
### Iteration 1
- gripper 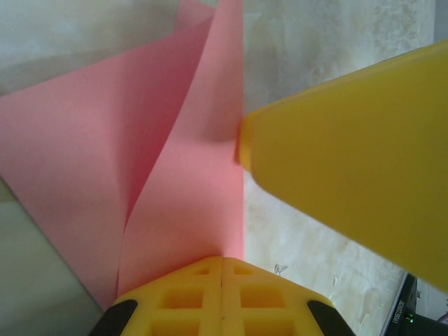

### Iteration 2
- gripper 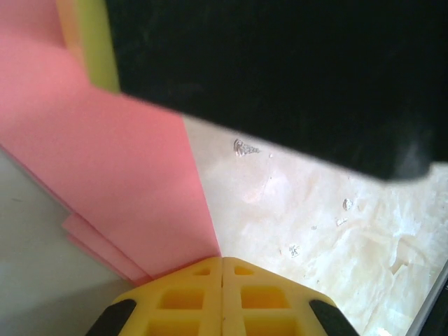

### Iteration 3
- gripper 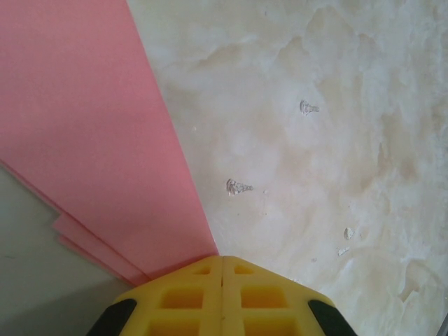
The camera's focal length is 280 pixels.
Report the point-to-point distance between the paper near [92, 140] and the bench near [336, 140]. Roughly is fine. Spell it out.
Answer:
one hundred fourteen millimetres
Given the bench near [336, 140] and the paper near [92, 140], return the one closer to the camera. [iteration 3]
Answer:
the paper
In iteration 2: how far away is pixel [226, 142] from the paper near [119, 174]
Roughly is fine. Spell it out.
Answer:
thirty-seven millimetres
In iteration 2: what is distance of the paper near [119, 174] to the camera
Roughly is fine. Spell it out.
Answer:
seventy-three millimetres
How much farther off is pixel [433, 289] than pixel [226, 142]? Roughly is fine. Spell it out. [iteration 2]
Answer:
one hundred sixty-seven millimetres
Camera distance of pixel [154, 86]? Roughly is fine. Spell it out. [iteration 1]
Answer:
seventy-three millimetres
